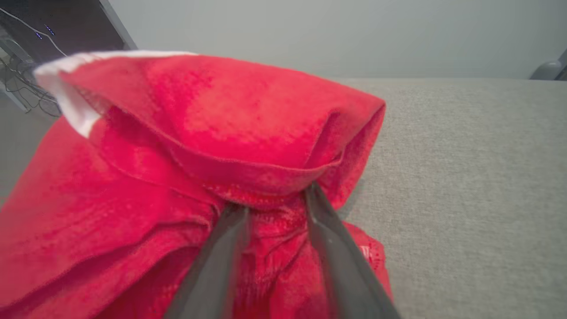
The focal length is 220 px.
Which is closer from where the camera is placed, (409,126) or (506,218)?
(506,218)

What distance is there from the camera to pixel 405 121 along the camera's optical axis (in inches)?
7.35

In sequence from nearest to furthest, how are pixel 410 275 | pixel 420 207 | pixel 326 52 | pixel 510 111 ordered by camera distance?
pixel 410 275, pixel 420 207, pixel 510 111, pixel 326 52

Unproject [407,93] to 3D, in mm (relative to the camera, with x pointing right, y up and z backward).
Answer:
(121, 74, -211)

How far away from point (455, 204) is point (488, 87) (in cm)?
15.0

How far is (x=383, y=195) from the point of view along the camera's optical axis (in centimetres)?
14.8

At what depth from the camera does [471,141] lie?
16.4 cm

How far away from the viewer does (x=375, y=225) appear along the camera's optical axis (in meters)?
0.137

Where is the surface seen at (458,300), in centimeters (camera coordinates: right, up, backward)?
(9.0, -6.8, -10.8)

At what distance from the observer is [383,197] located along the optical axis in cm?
14.8

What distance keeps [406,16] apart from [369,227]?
36.9 cm

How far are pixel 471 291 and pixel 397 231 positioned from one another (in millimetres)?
45

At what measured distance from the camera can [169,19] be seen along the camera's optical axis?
0.474 metres

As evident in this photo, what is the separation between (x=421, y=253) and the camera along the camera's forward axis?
12.3 cm

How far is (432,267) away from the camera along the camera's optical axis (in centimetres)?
11.9

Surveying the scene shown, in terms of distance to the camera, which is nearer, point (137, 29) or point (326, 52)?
point (326, 52)

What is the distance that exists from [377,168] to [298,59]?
0.421m

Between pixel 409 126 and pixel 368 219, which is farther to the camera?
pixel 409 126

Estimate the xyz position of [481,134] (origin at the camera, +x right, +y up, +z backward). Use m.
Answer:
(0.156, 0.027, -0.166)

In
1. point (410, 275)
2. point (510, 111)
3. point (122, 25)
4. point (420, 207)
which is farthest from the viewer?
point (122, 25)

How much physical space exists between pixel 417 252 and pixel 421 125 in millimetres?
110

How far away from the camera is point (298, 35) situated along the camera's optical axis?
1.442 ft

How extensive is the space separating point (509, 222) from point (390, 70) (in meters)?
0.397
